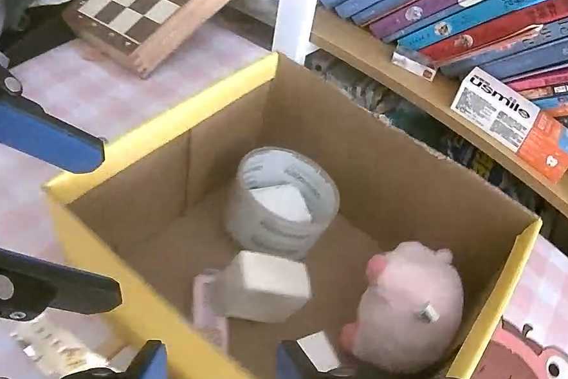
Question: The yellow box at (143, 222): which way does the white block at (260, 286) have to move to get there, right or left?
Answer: Left.

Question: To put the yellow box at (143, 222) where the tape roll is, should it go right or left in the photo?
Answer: Right.

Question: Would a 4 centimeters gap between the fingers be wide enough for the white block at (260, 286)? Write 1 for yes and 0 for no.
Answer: 0

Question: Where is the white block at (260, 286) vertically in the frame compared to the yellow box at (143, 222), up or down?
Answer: Down.

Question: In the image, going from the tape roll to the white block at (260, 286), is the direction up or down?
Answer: Down.

